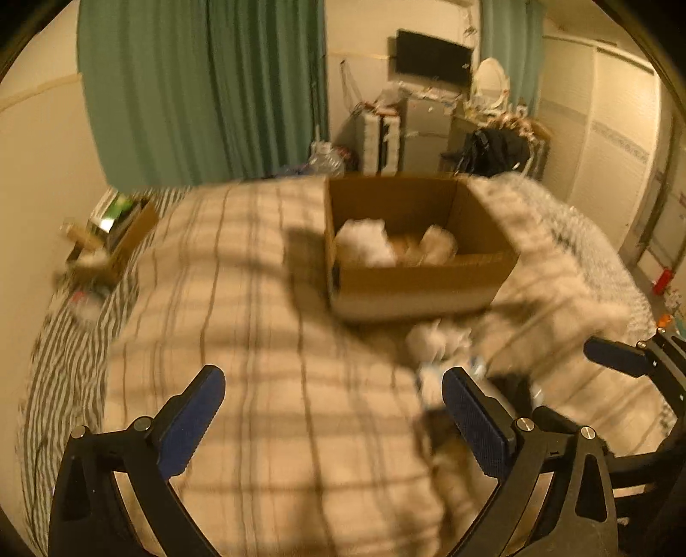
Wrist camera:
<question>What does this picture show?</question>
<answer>It shows a bedroom with a bed that has a box and other items lying on it, viewed past dark gripper jaws.</answer>
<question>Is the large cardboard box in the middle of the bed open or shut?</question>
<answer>The large cardboard box is open.</answer>
<question>How long would a straight line from the open cardboard box at (422,281) to the checked bedspread at (257,343) be?</question>
<answer>172 mm.</answer>
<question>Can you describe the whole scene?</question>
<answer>A bedroom is seen from above a bed with a beige checked cover, with an open cardboard box and some crumpled items on it. Green curtains, a wall-mounted screen and a cluttered area of furniture are in the background. Dark gripper jaws with blue pads show at the bottom of the view.</answer>
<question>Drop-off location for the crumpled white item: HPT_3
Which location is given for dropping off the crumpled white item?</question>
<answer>The drop-off location is HPT_3.</answer>
<question>How far are point (426,125) and point (253,307) from each other?</question>
<answer>2057 mm.</answer>
